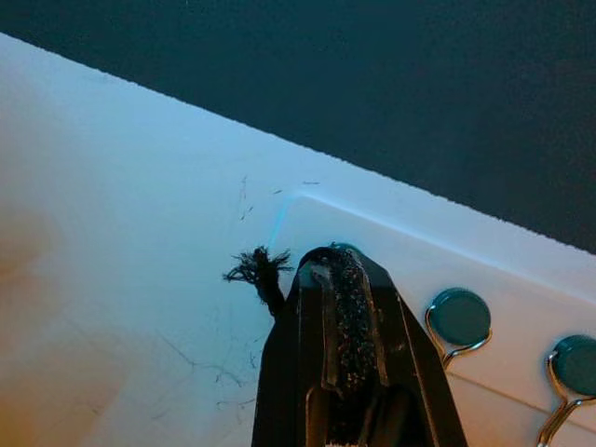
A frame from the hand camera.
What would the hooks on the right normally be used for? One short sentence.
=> They are normally used for hanging things up.
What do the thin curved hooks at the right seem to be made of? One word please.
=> Metal
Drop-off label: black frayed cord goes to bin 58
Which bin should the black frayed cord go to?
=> Bin 58
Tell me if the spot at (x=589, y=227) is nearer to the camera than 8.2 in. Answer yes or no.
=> yes
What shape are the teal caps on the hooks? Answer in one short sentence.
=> The teal caps are round, like discs.
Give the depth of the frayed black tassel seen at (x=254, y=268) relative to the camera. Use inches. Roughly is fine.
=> 5 in
